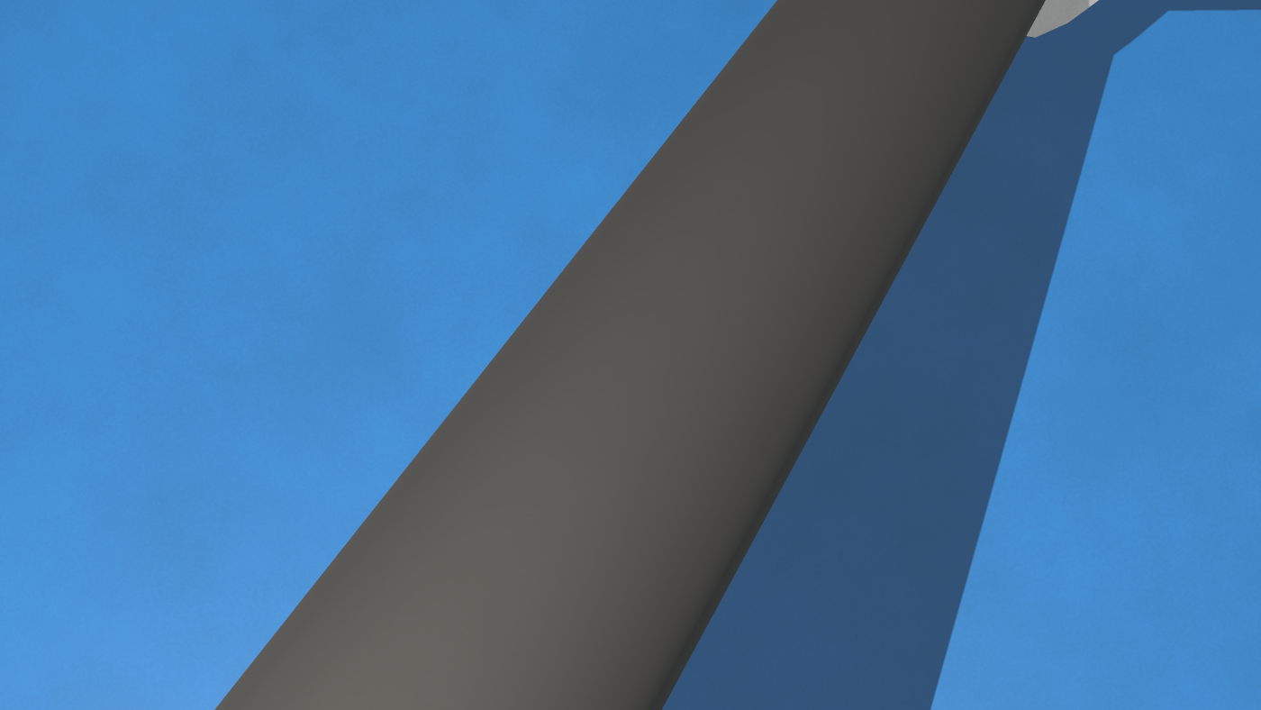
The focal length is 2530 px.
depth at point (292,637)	27.3 centimetres
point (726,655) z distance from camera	59.4 centimetres
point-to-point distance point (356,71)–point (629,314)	34.1 centimetres
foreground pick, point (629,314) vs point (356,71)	point (629,314)
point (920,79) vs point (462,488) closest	point (462,488)
